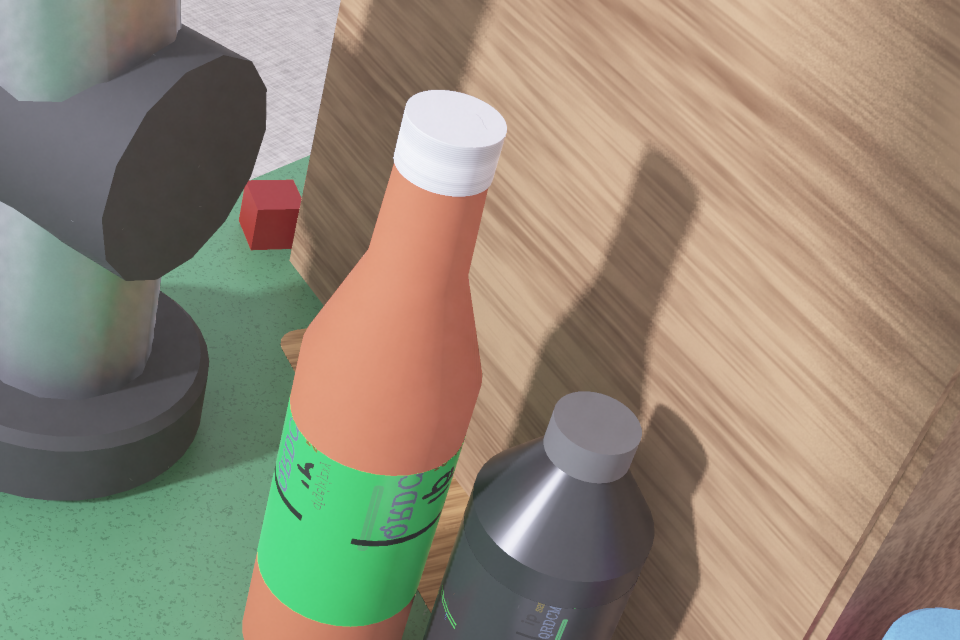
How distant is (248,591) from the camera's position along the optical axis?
0.577m

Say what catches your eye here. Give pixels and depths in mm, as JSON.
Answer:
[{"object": "bottle", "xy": [381, 396], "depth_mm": 461}]

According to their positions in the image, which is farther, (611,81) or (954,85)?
(611,81)

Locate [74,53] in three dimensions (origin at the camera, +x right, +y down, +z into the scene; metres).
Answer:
(-0.131, -0.086, 0.482)

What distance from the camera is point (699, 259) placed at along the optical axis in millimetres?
497

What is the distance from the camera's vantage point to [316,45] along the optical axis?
234.7cm

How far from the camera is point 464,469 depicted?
0.644 meters

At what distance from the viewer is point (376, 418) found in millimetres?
463

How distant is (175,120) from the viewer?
505 millimetres

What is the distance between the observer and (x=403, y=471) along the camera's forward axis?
1.571ft

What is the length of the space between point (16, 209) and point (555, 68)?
199 millimetres

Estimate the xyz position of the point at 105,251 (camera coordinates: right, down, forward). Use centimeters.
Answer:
(-12.7, -2.3, 50.7)

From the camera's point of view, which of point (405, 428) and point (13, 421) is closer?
point (405, 428)

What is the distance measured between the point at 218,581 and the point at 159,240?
0.137 metres

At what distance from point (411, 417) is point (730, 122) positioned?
137 millimetres

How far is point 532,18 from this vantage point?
547 millimetres

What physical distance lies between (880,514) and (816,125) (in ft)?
0.392

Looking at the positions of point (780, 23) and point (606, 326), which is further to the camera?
point (606, 326)
